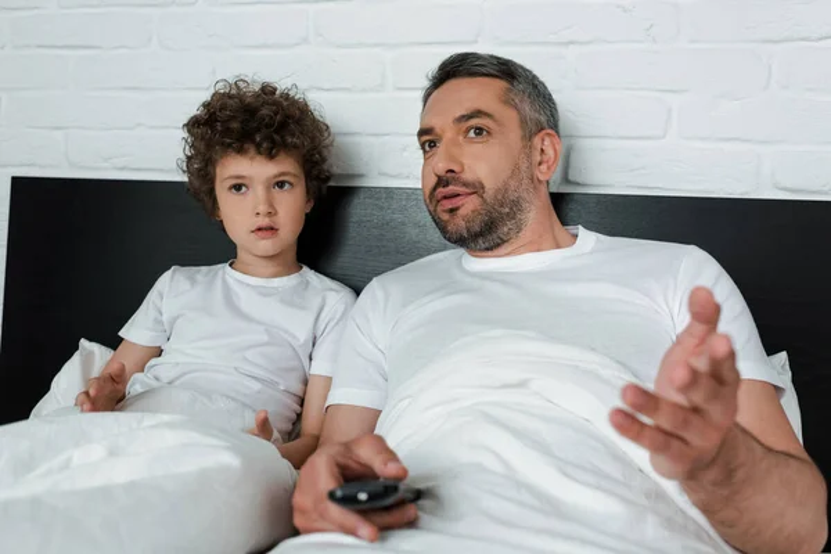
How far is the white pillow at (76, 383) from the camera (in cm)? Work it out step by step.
Endpoints: (84, 338), (31, 418)
Physical size: about 17.8 cm
Size in pixels = sqrt((84 - 31)^2 + (418 - 338)^2) = 96 px
Focal length: about 970 px
Depth = focal length * physical size / size in pixels = 970 * 17.8 / 96 = 179.9 cm
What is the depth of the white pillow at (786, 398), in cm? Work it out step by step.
Endpoints: (777, 353), (802, 442)
Physical size: about 13.1 cm
Size in pixels = sqrt((802 - 777)^2 + (442 - 353)^2) = 92 px
Depth = focal length * physical size / size in pixels = 970 * 13.1 / 92 = 138.1 cm
